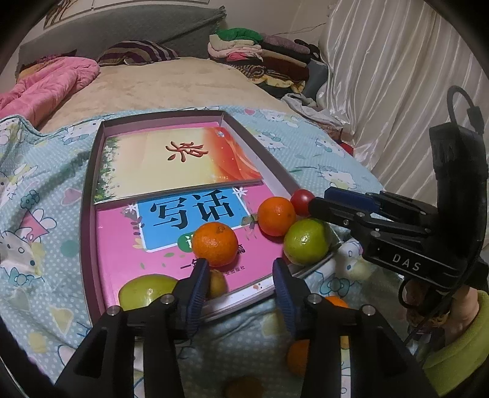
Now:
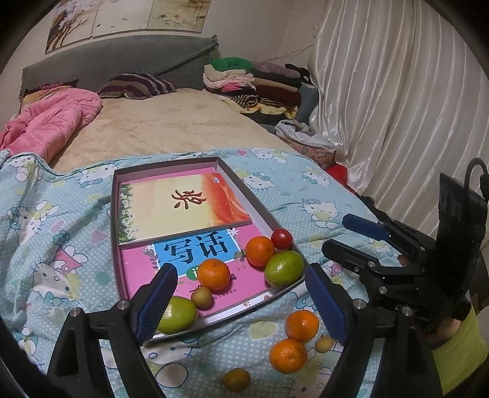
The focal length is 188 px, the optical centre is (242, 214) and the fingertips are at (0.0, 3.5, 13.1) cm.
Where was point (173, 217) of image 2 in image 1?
[165, 171]
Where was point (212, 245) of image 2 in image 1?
[213, 206]
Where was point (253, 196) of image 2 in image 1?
[266, 151]
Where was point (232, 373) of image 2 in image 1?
[238, 384]
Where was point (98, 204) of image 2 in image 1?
[78, 159]
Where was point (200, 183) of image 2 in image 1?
[201, 135]
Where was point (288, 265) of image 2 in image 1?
[317, 235]
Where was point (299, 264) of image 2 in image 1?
[328, 236]
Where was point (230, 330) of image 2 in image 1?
[237, 325]
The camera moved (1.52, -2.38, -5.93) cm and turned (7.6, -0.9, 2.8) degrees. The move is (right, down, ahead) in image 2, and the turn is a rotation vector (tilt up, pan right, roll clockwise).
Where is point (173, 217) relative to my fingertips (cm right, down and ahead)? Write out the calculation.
Same point in image 1: (165, 171)
Lens distortion: too large to triangulate
Depth by eye ≈ 26.7 cm
Right of the camera ≈ -10.3 cm
Down from the camera ≈ 0.5 cm
From the fingertips = (right, down, depth) − fingertips = (-10.3, 0.5, 26.7) − (0.0, 3.5, 13.1) = (-10.3, -3.0, 13.6) cm
Between the fingers? no
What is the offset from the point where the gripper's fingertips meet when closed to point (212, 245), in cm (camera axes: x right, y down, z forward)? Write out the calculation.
Same point in image 1: (213, 206)
Lens distortion: small
Without the rotation = (213, 206) rotated by (-7.6, 0.9, -2.8) degrees = (216, 232)
Disparity in y = 232 − 245 = -13 px
Pixels from centre = 232 − 214 = 18 px
Depth = (focal length × move down − pixels from centre × move ahead) / disparity = (188 × (-2.38) − 18 × (-5.93)) / (-13) = (-447.44 − (-106.74)) / (-13) = -340.7 / (-13) = 26.2 cm
Right of the camera = (x − centre x) × depth / focal length = (212 − 242) × 26.2 / 188 = -4.2 cm
Down from the camera = (y − centre y) × depth / focal length = (245 − 214) × 26.2 / 188 = 4.3 cm
From the fingertips = (right, down, depth) − fingertips = (-4.2, 4.3, 26.2) − (0.0, 3.5, 13.1) = (-4.2, 0.8, 13.1) cm
Between the fingers? no
